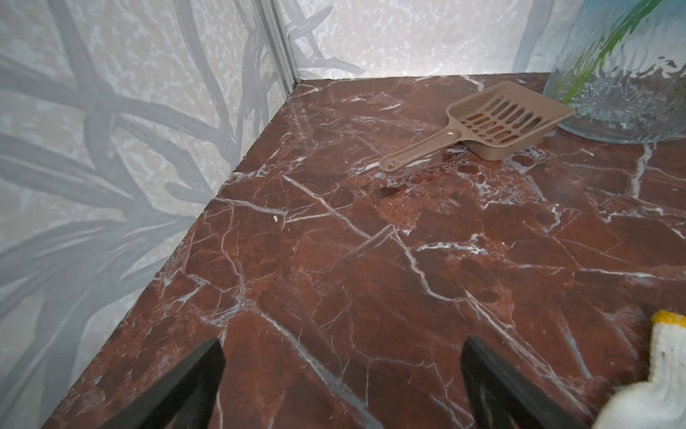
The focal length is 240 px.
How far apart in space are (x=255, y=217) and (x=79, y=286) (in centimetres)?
17.2

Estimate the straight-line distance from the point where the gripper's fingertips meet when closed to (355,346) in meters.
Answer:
0.090

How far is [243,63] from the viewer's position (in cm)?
38.1

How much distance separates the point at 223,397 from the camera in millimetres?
170

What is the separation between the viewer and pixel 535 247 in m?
0.194

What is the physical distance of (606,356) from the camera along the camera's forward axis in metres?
0.147

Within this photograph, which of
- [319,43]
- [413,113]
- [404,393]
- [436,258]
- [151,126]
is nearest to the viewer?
[404,393]

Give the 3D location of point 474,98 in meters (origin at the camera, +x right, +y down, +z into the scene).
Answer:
(0.162, -0.131, 0.291)

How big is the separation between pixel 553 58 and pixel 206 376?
0.511m

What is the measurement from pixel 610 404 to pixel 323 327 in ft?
0.552

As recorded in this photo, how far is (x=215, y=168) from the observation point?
355mm

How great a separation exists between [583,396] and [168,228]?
39.9 centimetres

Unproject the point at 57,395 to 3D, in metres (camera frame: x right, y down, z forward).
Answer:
(-0.240, 0.145, 0.203)

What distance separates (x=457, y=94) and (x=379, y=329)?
311mm

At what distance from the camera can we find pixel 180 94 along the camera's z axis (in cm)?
29.7

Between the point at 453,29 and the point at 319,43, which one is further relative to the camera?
the point at 319,43

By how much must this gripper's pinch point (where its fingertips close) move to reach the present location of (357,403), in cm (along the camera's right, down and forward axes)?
(1.0, 6.5, 6.0)

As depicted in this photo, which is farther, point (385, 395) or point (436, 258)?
point (436, 258)

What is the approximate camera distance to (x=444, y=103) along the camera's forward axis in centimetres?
32.7

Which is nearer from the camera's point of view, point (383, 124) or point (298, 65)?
point (383, 124)

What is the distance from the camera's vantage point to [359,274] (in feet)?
0.676

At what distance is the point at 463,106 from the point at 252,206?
276 mm

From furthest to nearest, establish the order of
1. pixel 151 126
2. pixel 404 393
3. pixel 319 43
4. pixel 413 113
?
pixel 319 43
pixel 413 113
pixel 151 126
pixel 404 393

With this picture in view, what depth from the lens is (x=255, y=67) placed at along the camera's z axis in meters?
0.405

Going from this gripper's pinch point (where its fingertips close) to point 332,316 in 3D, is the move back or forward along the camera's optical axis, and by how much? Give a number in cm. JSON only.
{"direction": "forward", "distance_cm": 9.5}

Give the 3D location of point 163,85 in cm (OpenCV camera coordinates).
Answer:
(-20.6, -13.9, 27.8)

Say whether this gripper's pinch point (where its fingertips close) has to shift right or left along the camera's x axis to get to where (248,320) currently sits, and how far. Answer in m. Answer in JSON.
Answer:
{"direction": "left", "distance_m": 0.077}
